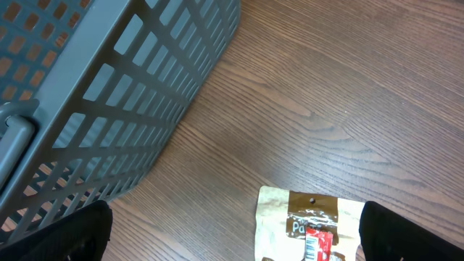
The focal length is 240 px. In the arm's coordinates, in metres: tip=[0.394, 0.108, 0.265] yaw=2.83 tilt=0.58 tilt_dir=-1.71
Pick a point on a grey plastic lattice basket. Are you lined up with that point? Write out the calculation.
Grey plastic lattice basket: pixel (125, 69)
Going straight down, the gripper lands at: (251, 172)
Offset right in the image ≈ -0.082 m
Offset up in the image ≈ 0.082 m
Image right, in the arm's axes = (cos(yaw), sin(yaw)) = (cos(2.83), sin(2.83)) = (-0.952, 0.307)
Image up, in the arm's axes = (-sin(yaw), cos(yaw)) = (-0.307, -0.952)
Move = offset right · image right + offset up · image up = -0.082 · (-0.952, 0.307) + 0.082 · (-0.307, -0.952) = (0.053, -0.103) m
Goal = tip + move = (0.394, 0.108) + (0.053, -0.103) = (0.447, 0.005) m
Distance to move = √(0.053² + (-0.103)²) = 0.116 m
Lined up (within 0.02 m)? 0.116 ≥ 0.02, so no
